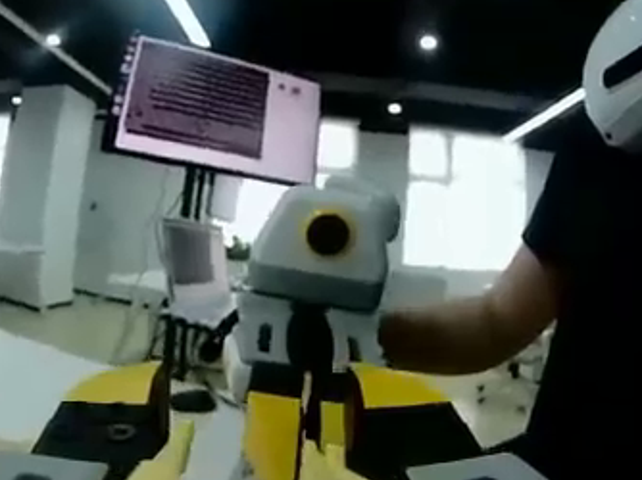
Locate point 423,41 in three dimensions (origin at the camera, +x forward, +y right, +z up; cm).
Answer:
(266.8, 80.4, 142.3)

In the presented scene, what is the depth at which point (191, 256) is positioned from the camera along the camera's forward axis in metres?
1.050

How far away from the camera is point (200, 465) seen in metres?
0.527

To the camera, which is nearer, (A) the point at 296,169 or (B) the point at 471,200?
(A) the point at 296,169

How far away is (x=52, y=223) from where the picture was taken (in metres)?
3.608

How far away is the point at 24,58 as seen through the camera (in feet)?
10.220

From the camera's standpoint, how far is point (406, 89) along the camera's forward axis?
4.032 meters

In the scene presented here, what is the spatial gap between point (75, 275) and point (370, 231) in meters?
5.264

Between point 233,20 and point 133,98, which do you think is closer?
point 133,98

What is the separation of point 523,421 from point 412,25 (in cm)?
310.6

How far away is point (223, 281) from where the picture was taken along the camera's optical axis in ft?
3.950

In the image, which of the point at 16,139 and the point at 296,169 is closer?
the point at 296,169

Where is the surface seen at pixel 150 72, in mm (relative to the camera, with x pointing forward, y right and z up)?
(897, -424, 423)

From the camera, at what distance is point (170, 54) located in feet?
3.033

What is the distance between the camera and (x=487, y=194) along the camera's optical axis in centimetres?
476.4

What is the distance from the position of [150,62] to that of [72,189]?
3787mm

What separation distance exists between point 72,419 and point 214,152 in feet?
3.216
